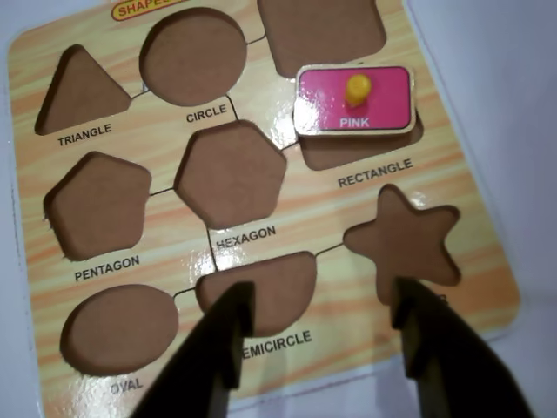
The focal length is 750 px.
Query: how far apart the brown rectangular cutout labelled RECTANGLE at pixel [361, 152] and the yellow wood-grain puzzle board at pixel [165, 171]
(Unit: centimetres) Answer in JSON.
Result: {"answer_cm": 12.0}
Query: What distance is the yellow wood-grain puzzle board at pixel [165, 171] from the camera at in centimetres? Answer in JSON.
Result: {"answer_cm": 45.8}
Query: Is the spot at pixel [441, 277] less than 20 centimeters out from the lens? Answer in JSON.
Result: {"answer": false}
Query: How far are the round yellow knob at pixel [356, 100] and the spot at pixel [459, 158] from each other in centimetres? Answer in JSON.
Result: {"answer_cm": 6.8}
